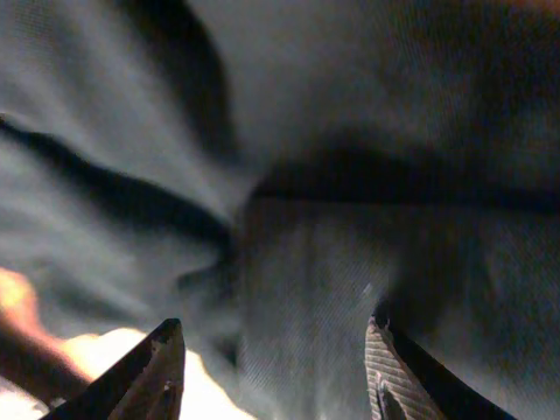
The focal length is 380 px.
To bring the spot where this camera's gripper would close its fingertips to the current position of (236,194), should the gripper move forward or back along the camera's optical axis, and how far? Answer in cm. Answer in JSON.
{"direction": "forward", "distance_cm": 2.8}

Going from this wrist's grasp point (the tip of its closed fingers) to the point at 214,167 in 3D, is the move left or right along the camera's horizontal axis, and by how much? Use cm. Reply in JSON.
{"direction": "left", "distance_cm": 1.9}

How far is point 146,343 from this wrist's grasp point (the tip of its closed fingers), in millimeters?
32

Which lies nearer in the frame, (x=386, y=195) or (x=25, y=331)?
(x=386, y=195)

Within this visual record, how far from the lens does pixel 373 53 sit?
89mm

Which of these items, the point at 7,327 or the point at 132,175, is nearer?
the point at 132,175

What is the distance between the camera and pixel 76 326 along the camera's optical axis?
16.8 centimetres

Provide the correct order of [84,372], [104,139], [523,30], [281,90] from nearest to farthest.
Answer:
[523,30], [281,90], [104,139], [84,372]

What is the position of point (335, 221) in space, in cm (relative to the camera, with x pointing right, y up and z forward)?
(1.6, -0.3, 11.1)

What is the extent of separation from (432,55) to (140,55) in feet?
0.25

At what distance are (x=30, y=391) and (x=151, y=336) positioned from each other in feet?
0.92

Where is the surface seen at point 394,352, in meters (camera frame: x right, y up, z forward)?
(0.022, -0.028, 0.074)

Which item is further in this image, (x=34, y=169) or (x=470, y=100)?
(x=34, y=169)

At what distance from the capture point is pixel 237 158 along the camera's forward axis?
117 millimetres

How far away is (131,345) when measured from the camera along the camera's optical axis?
233 millimetres

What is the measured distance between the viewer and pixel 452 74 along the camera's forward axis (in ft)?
0.28

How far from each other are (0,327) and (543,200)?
1.261 feet

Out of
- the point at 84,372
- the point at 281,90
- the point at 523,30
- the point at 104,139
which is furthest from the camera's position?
the point at 84,372

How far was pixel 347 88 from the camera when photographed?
0.315 feet

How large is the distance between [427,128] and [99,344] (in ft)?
0.81

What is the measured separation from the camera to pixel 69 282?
0.17 metres

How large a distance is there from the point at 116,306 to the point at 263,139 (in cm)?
10.2

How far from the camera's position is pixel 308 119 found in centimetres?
10.5

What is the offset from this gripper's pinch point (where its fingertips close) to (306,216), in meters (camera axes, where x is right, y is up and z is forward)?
(0.010, 0.033, 0.019)

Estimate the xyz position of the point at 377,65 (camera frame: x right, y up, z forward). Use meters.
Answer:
(0.023, 0.034, 0.090)

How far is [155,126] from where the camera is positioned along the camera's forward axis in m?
0.12

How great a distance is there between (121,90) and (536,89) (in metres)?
0.11
